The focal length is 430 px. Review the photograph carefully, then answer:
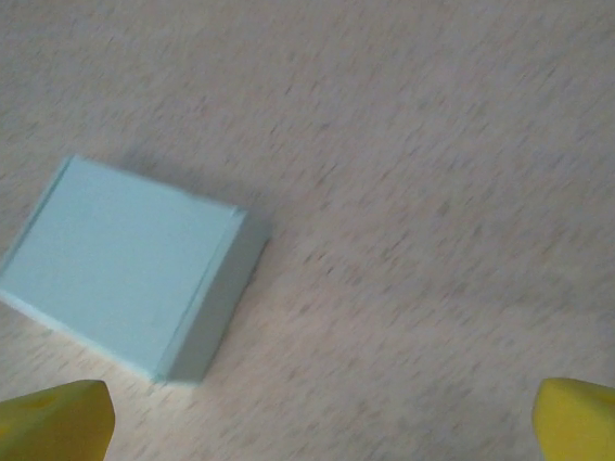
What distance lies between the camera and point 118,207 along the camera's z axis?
0.269m

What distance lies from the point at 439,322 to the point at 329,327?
62 mm

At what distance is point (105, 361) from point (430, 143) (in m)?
0.254

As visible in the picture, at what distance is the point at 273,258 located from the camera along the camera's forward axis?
27.1 centimetres

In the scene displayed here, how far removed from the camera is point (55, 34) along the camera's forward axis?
1.412ft

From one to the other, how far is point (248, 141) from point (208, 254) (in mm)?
108

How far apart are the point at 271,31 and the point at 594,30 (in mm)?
228

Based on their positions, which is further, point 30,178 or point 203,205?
point 30,178

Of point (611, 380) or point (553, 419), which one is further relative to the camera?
point (611, 380)

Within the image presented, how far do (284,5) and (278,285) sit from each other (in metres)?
0.238

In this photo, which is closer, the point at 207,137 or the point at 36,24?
the point at 207,137

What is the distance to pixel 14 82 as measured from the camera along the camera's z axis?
16.52 inches

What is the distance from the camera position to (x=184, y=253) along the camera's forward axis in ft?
0.795

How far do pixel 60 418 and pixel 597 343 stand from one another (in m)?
0.229

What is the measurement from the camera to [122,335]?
9.23 inches

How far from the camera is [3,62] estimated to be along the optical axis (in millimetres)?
438

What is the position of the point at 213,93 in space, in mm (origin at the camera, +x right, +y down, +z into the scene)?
(-75, -108, 340)

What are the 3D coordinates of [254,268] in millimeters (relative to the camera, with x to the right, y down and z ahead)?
(-34, 24, 273)

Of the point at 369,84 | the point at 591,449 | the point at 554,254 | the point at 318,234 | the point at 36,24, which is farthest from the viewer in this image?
the point at 36,24

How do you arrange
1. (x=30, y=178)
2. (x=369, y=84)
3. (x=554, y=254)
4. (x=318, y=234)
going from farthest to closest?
(x=30, y=178) → (x=369, y=84) → (x=318, y=234) → (x=554, y=254)

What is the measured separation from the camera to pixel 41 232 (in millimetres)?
280

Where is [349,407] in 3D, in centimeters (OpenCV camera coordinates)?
(2.3, 9.5, 22.5)

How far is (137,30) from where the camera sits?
1.301 feet
